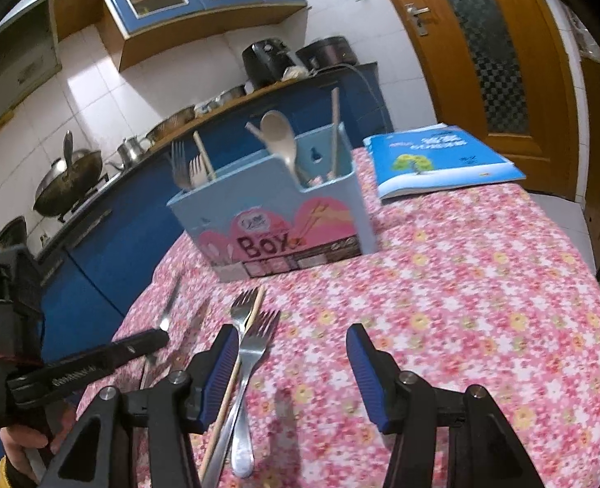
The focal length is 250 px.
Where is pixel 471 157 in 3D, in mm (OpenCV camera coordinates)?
(240, -126, 279)

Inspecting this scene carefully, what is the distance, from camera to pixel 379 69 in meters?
1.14

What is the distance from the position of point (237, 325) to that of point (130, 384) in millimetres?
154

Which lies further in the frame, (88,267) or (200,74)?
(200,74)

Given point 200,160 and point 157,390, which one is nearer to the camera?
point 157,390

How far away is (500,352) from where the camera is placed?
10.1 centimetres

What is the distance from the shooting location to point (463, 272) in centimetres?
15.8

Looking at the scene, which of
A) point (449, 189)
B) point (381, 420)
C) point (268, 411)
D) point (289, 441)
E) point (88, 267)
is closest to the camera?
point (381, 420)

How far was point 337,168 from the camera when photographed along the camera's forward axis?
0.767 feet

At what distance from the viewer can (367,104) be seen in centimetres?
113.0

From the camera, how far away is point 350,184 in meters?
0.20

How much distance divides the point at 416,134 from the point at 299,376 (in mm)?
477

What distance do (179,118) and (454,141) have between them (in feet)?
2.73

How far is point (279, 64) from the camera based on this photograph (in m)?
0.95

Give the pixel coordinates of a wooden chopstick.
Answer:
(234, 374)

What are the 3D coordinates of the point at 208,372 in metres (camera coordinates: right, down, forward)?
(-0.031, 0.043, 0.074)

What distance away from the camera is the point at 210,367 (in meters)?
0.08

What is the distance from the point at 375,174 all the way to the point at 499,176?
168 millimetres
